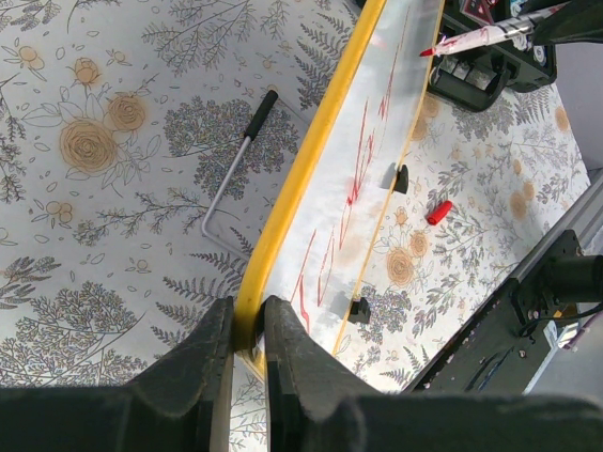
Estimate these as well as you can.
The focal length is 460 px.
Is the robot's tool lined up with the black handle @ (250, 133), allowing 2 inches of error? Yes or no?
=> no
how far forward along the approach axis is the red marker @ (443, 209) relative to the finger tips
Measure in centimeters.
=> About 29.2 centimeters.
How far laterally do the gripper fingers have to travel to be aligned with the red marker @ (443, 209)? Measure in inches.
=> 8.2 inches right to line up with the red marker @ (443, 209).
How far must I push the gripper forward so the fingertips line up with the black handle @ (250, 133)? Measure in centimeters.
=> Approx. 25.3 centimeters.
